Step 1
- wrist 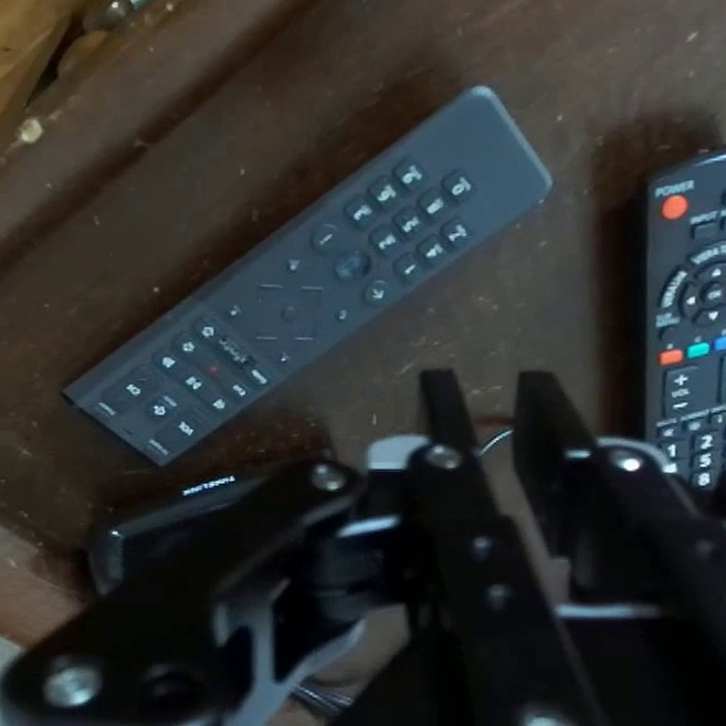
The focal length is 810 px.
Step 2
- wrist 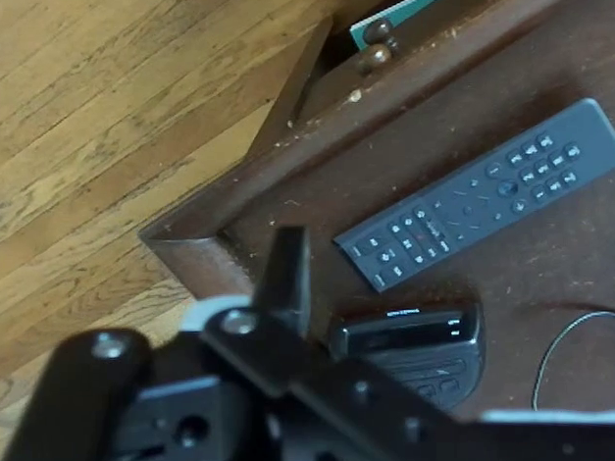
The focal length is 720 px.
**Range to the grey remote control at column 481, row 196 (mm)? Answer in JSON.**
{"value_mm": 413}

